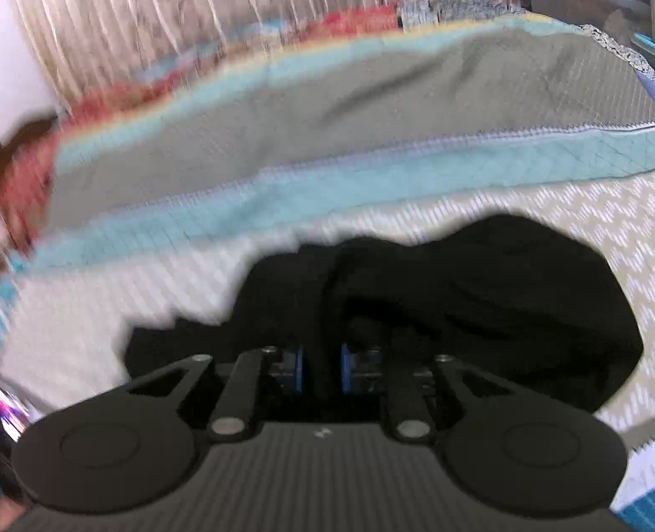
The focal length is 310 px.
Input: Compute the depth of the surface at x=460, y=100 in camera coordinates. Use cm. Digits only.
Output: 36.5
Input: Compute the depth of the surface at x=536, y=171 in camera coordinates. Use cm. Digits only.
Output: 31.3
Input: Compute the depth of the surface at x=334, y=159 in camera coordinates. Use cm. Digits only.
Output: 41.5
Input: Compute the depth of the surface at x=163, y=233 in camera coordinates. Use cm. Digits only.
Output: 48.4
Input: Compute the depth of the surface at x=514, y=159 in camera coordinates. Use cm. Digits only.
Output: 32.7
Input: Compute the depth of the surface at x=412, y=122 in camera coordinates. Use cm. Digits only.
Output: 38.6
